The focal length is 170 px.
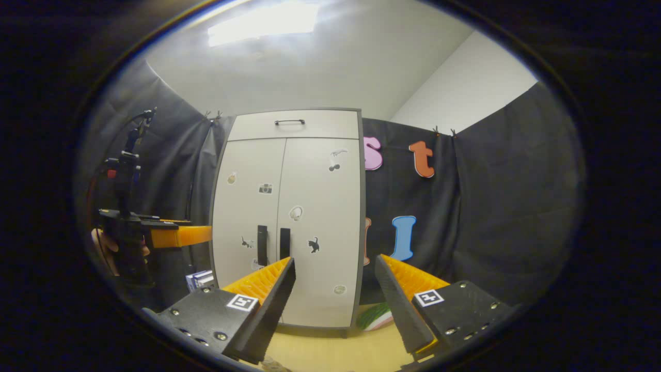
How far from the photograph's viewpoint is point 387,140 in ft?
3.195

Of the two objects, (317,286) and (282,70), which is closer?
(317,286)

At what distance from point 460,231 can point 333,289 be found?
941 millimetres

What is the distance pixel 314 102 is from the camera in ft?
7.279

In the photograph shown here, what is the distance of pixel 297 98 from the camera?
2084 mm

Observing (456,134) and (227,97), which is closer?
(456,134)

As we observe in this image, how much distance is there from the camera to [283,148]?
539mm

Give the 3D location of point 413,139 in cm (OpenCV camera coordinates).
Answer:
(56.9, -39.9, 99.8)

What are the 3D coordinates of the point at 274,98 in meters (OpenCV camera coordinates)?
(-0.845, -1.549, 2.015)

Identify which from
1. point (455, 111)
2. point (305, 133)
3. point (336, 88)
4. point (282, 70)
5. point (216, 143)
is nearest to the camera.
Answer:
point (305, 133)

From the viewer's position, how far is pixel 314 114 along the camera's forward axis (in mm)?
582

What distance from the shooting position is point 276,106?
2201 millimetres

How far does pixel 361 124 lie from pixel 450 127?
4.157 ft

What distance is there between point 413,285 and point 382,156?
93.6cm

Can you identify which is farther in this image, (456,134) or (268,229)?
(456,134)

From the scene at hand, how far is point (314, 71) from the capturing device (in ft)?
5.153

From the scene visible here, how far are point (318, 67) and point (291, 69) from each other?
0.341m

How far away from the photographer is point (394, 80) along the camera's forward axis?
1664 mm

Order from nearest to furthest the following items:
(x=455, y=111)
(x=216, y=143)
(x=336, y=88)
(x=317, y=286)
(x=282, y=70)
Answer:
(x=317, y=286) < (x=216, y=143) < (x=455, y=111) < (x=282, y=70) < (x=336, y=88)

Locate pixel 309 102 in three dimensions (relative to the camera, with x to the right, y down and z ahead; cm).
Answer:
(-33.2, -152.4, 220.5)

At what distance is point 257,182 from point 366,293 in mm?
887

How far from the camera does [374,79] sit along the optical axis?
1.694m

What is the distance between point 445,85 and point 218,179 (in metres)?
2.270
